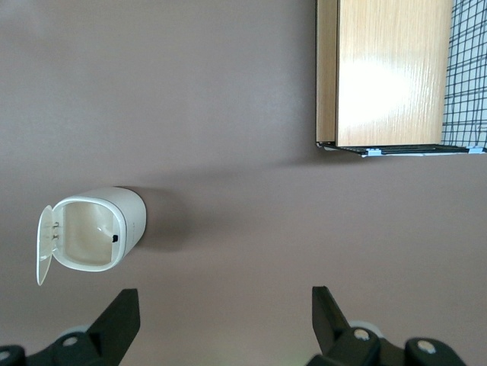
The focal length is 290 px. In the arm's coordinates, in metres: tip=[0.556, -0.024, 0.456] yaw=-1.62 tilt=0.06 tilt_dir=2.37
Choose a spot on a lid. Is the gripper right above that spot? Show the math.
Lid: pixel (46, 235)
Spot straight below the gripper: (251, 171)
Error right in the picture ≈ -0.324 m
Error up in the picture ≈ -0.076 m
Picture right, in the arm's axes = (cos(yaw), sin(yaw)) = (cos(-1.62), sin(-1.62)) = (-0.049, -0.999)
Picture up, in the arm's axes = (-sin(yaw), cos(yaw)) = (0.999, -0.049)
Move = error right · picture right + error up · picture up = -0.324 · (-0.049, -0.999) + (-0.076) · (0.999, -0.049) = (-0.060, 0.327) m
Goal = tip + move = (0.556, -0.024) + (-0.060, 0.327) = (0.496, 0.303) m
Distance to move = √((-0.060)² + 0.327²) = 0.332 m
Lined up (within 0.02 m)? 0.332 ≥ 0.02, so no
